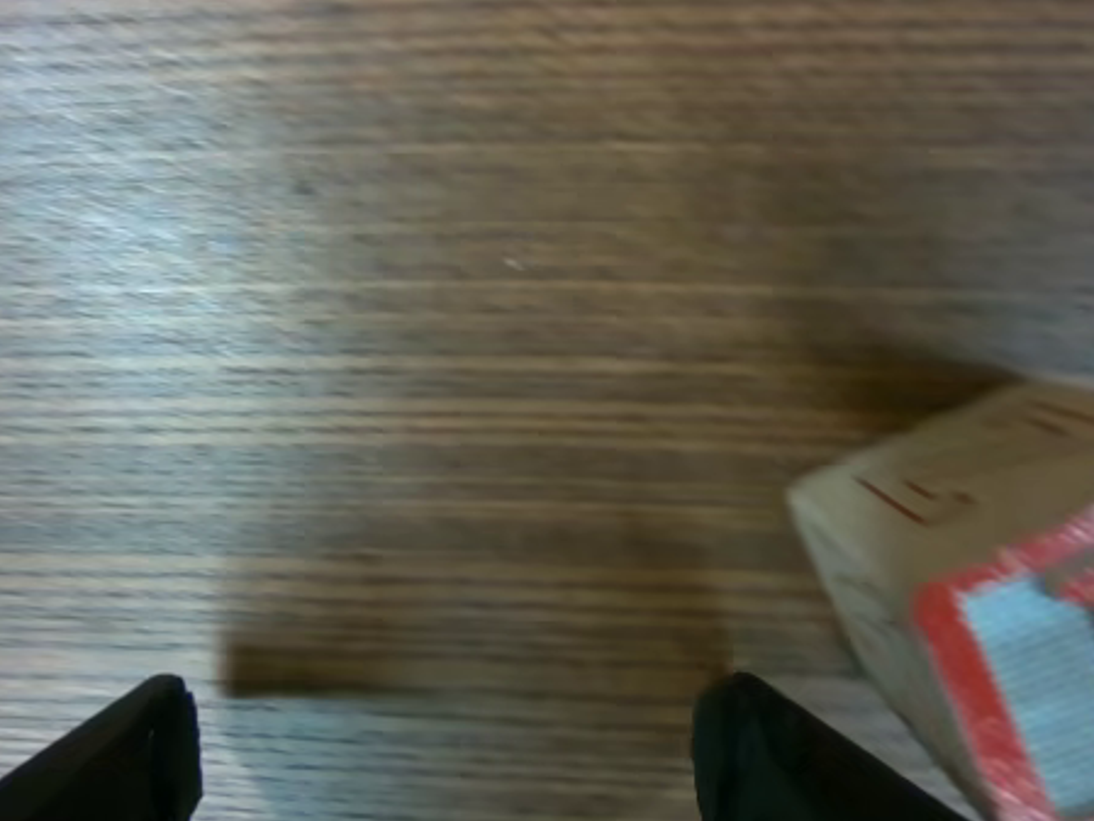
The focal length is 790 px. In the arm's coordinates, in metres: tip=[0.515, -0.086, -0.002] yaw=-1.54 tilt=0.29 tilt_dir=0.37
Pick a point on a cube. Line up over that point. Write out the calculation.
Cube: pixel (1022, 537)
Where the gripper would land: (460, 691)
Gap right in the picture ≈ 0.046 m
Gap up in the picture ≈ 0.033 m
Picture right, in the arm's axes = (cos(yaw), sin(yaw)) = (cos(-1.54), sin(-1.54)) = (0.031, -1.000)
Picture up, in the arm's axes = (-sin(yaw), cos(yaw)) = (1.000, 0.031)
Move = gap right × picture right + gap up × picture up = 0.046 × (0.031, -1.000) + 0.033 × (1.000, 0.031) = (0.034, -0.045) m
Goal = tip + move = (0.515, -0.086) + (0.034, -0.045) = (0.549, -0.131) m
Length of the move = √(0.034² + (-0.045)²) = 0.056 m
Lined up to begin with (within 0.02 m)? 0.056 ≥ 0.02, so no
